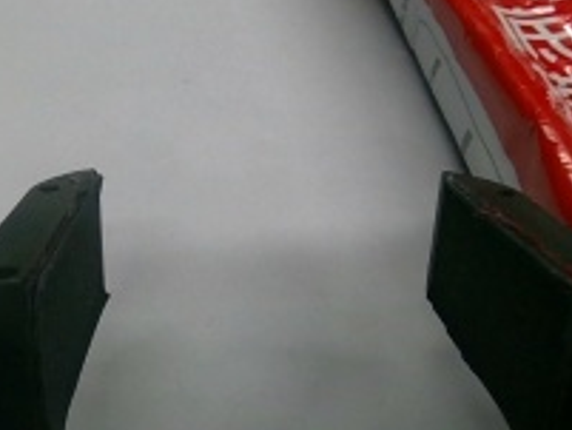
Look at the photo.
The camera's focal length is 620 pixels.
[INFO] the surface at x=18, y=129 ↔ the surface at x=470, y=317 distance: 4.2 inches
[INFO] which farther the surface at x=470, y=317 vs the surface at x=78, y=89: The surface at x=78, y=89
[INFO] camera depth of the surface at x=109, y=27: 6.4 inches
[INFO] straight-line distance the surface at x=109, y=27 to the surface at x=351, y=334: 4.1 inches
